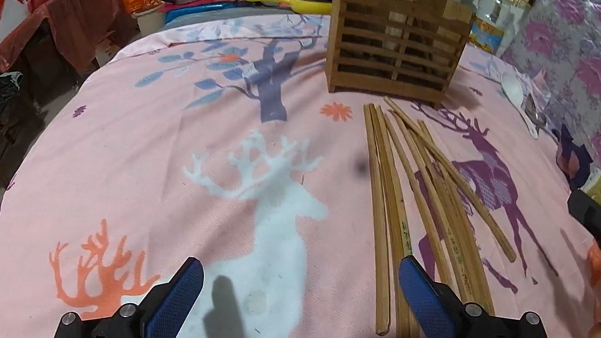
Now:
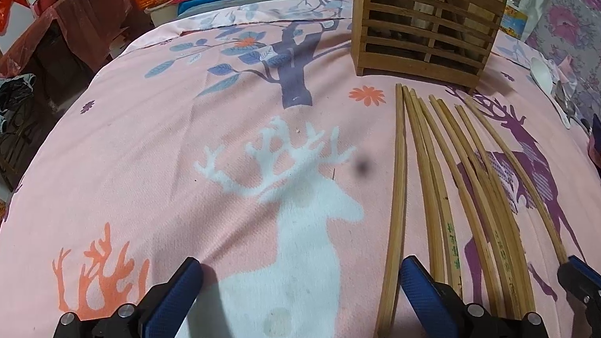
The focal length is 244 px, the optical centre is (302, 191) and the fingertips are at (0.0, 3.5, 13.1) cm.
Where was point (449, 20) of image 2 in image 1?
[417, 42]
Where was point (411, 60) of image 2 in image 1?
[379, 78]
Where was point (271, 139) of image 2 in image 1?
[250, 150]
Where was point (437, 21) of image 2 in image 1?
[404, 43]
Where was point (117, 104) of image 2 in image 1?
[110, 111]
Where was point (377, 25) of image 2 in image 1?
[349, 47]
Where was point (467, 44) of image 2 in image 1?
[433, 63]
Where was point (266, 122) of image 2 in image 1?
[246, 135]
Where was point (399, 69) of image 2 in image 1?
[367, 86]
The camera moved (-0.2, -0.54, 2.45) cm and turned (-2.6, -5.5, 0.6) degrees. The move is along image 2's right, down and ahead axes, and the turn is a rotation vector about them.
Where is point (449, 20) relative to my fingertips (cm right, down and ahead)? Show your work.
In image 1: (417, 42)
Lens distortion: too large to triangulate
Estimated depth ≈ 15.0 cm
Right of the camera ≈ 13.4 cm
Down from the camera ≈ -15.5 cm
Offset = (right, down, depth) - fingertips = (13.4, -15.5, 15.0) - (0.0, 3.5, 13.1) = (13.4, -19.0, 1.9) cm
Is that point where the fingertips would close? no
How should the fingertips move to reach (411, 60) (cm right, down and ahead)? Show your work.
In image 1: (379, 78)
Lens distortion: too large to triangulate
Estimated depth ≈ 19.2 cm
Right of the camera ≈ 10.4 cm
Down from the camera ≈ -12.5 cm
Offset = (right, down, depth) - fingertips = (10.4, -12.5, 19.2) - (0.0, 3.5, 13.1) = (10.4, -16.0, 6.1) cm
Is that point where the fingertips would close? no
